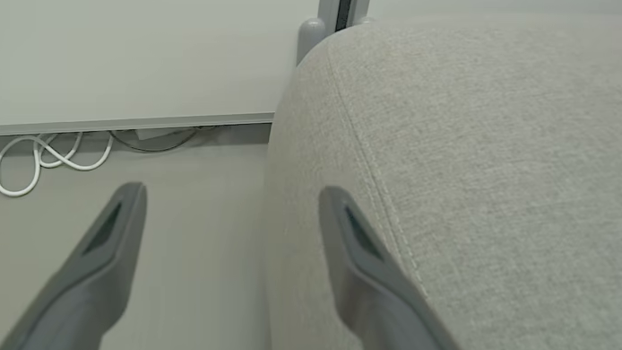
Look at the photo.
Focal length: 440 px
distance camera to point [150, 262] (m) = 0.57
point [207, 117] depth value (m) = 0.72
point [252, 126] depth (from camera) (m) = 0.84
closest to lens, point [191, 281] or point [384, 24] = point [384, 24]
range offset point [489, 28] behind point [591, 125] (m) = 0.11
